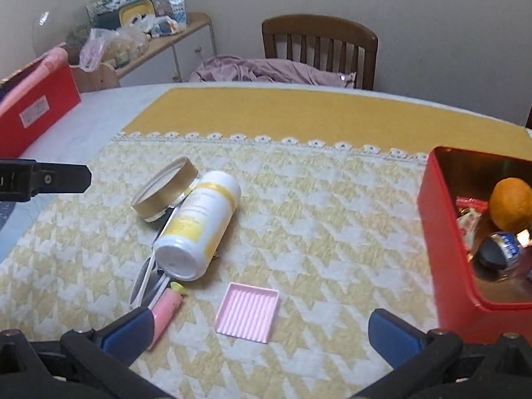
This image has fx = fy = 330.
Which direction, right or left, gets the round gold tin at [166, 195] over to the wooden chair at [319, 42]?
right
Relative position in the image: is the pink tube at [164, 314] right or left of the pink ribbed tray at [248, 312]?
left
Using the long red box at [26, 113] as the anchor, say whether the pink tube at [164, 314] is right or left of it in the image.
right
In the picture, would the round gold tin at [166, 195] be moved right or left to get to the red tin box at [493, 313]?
right
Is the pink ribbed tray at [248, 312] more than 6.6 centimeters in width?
no
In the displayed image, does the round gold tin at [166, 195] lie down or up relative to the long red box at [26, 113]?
down
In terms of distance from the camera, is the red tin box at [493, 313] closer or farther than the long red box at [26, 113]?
closer
